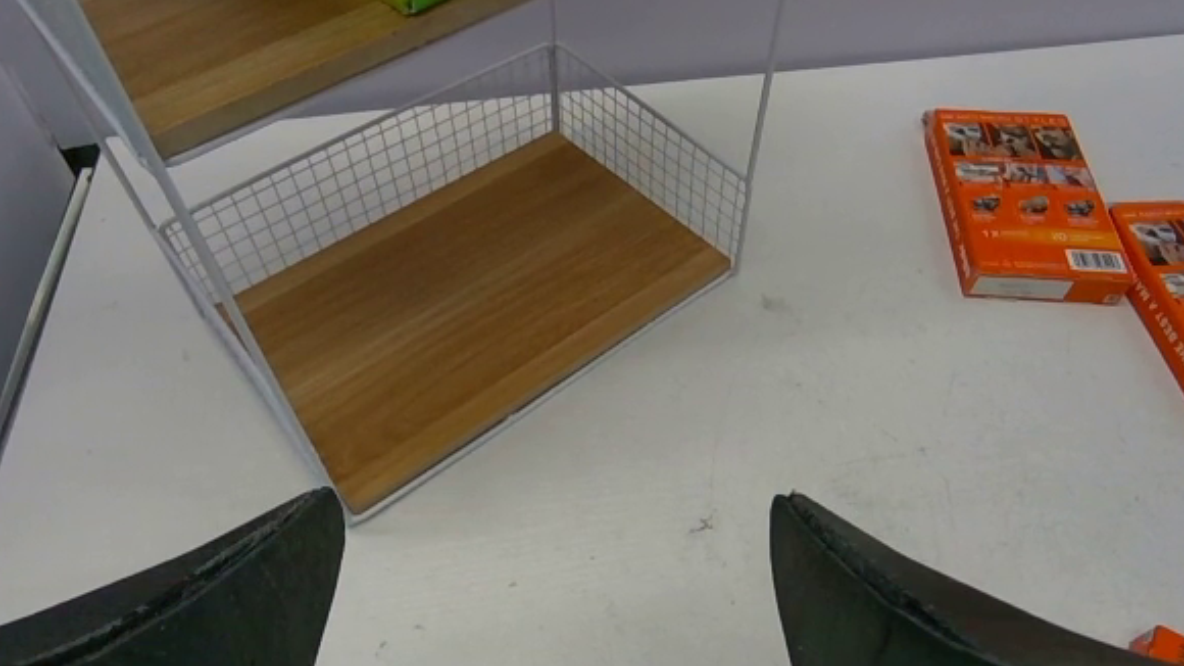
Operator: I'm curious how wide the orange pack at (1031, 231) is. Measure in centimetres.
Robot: 10.8 centimetres
